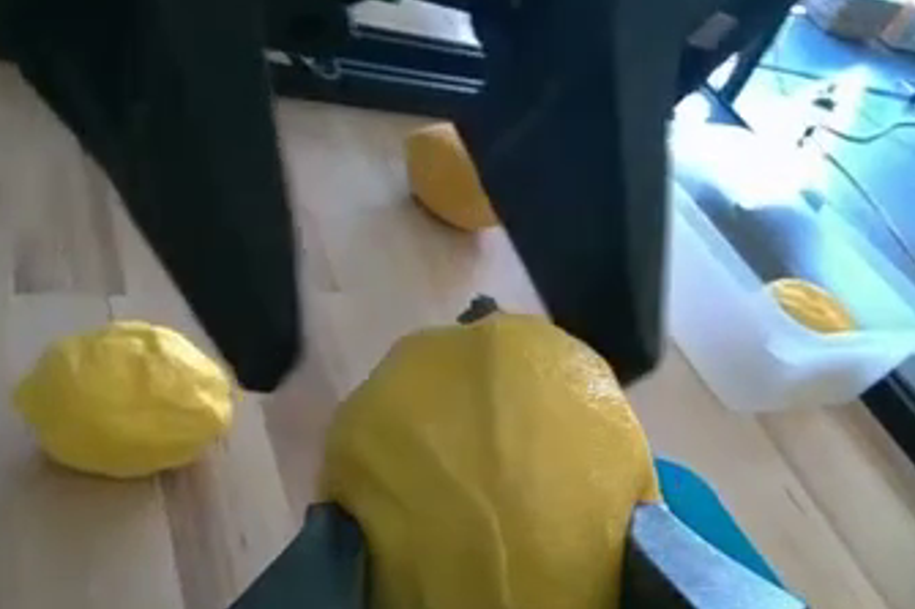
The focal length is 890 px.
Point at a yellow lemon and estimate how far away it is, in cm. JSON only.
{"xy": [124, 391], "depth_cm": 28.5}
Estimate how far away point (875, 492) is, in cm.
45.9
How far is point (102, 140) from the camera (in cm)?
11.1
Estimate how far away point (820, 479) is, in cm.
45.1
